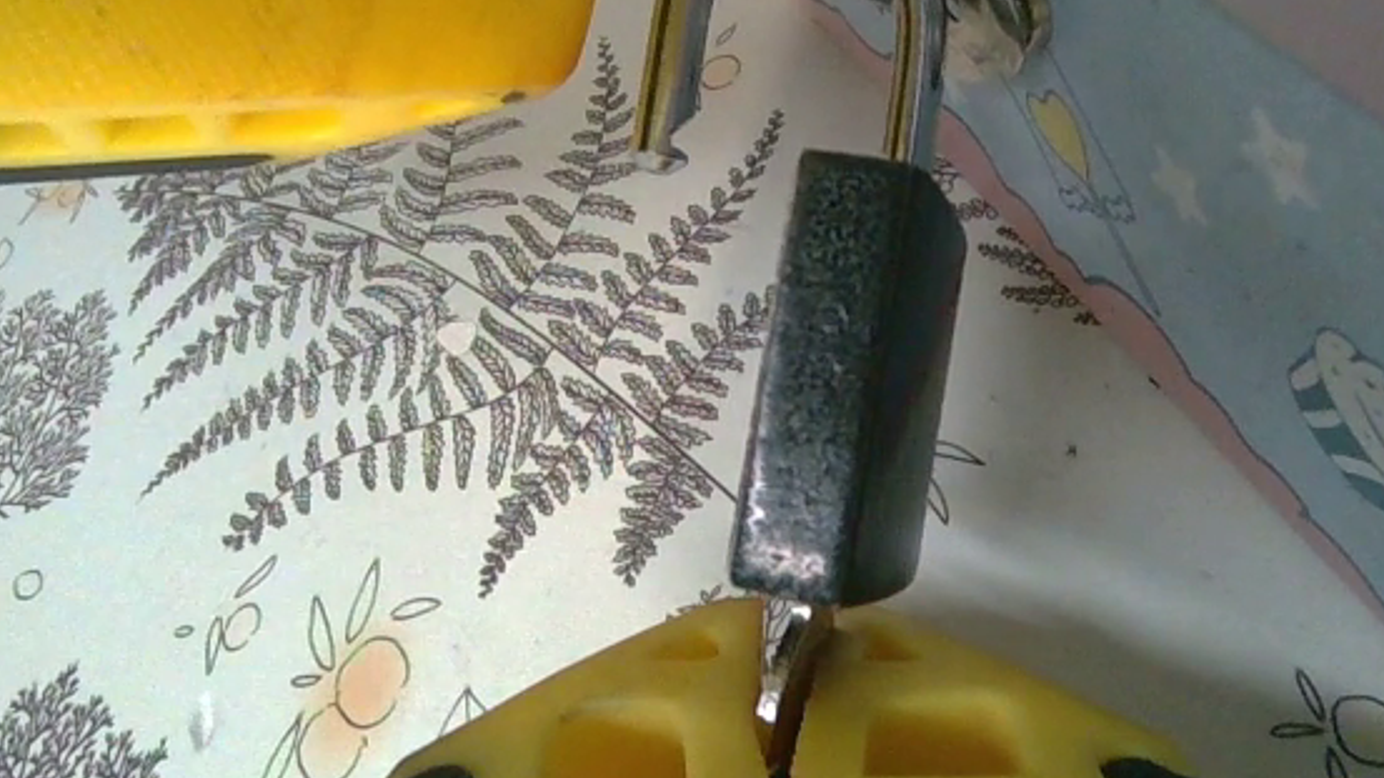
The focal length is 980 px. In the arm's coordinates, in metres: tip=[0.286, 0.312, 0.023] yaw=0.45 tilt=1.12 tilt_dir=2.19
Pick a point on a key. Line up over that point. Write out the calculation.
Key: pixel (789, 641)
Where the gripper would land: (813, 681)
Offset right in the picture ≈ 0.007 m, ignoring height (the point only appears left of the landing spot because of the viewpoint)
Offset up in the picture ≈ -0.004 m
Picture right, in the arm's axes = (cos(yaw), sin(yaw)) = (cos(0.45), sin(0.45)) = (0.900, 0.435)
Picture up, in the arm's axes = (-sin(yaw), cos(yaw)) = (-0.435, 0.900)
Move = offset right * picture right + offset up * picture up = 0.007 * (0.900, 0.435) + (-0.004) * (-0.435, 0.900) = (0.008, -0.001) m
New position = tip + move = (0.286, 0.312) + (0.008, -0.001) = (0.294, 0.311) m
Length of the move = sqrt(0.008^2 + (-0.001)^2) = 0.008 m
Lined up to begin with (within 0.02 m)? 0.008 < 0.02, so yes
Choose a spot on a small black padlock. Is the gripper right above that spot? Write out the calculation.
Small black padlock: pixel (849, 386)
Where the gripper would land: (813, 681)
Offset right in the picture ≈ 0.017 m
Offset up in the picture ≈ 0.007 m
Picture right, in the arm's axes = (cos(yaw), sin(yaw)) = (cos(0.45), sin(0.45)) = (0.900, 0.435)
Picture up, in the arm's axes = (-sin(yaw), cos(yaw)) = (-0.435, 0.900)
Move = offset right * picture right + offset up * picture up = 0.017 * (0.900, 0.435) + 0.007 * (-0.435, 0.900) = (0.012, 0.014) m
New position = tip + move = (0.286, 0.312) + (0.012, 0.014) = (0.298, 0.326) m
Length of the move = sqrt(0.012^2 + 0.014^2) = 0.018 m
Lined up (within 0.02 m)? 0.018 < 0.02, so yes
